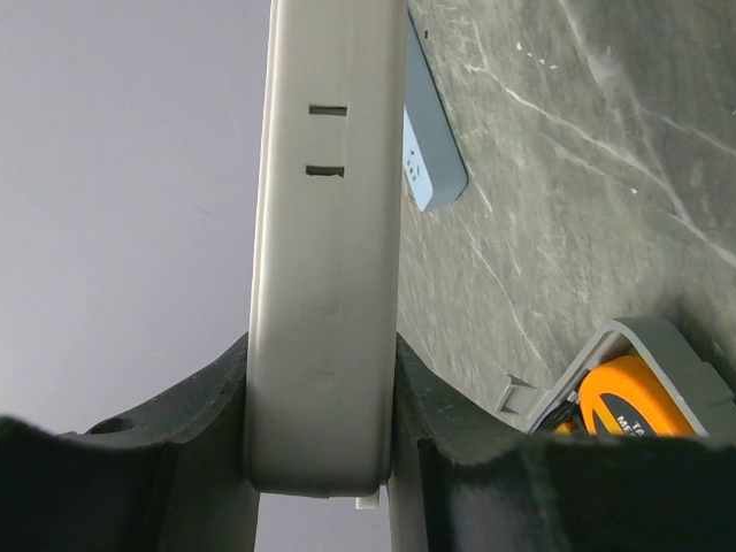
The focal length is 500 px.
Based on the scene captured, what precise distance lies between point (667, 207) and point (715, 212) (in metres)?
0.019

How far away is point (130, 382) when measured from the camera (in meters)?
0.647

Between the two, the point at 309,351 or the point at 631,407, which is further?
the point at 631,407

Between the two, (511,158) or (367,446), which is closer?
(367,446)

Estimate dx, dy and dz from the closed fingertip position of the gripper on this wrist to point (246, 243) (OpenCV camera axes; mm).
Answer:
(-143, -60, 477)

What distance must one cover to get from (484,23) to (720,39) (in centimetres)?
14.4

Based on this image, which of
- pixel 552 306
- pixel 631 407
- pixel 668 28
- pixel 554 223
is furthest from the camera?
pixel 552 306

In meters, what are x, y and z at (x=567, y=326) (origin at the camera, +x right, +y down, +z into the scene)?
(0.104, 0.026, 0.262)

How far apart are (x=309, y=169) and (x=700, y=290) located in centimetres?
14.5

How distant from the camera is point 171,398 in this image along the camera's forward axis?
89 mm

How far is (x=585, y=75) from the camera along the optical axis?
0.199 meters

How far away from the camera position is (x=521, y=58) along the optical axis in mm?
239

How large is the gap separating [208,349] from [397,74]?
614mm

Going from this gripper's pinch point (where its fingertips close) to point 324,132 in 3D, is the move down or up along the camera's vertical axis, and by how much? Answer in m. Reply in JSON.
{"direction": "up", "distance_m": 0.048}

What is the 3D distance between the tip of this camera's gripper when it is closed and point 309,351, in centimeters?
4.9

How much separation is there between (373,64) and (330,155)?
2.2 centimetres

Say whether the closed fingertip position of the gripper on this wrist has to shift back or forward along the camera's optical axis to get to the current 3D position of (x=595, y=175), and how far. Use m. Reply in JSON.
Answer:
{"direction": "forward", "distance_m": 0.060}

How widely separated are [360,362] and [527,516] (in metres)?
0.064

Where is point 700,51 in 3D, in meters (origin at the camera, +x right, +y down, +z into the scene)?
(0.098, -0.066, 0.148)

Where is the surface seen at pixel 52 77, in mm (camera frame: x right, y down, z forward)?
(-333, -209, 509)

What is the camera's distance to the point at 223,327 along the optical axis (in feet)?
2.154

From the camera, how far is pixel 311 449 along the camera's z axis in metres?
0.098

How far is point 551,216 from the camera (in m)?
0.250

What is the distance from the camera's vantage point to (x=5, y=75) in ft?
1.630

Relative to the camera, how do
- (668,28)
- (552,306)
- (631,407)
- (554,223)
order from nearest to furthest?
1. (668,28)
2. (631,407)
3. (554,223)
4. (552,306)

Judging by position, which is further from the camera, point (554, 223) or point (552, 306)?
point (552, 306)

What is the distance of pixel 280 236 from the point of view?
10.2cm
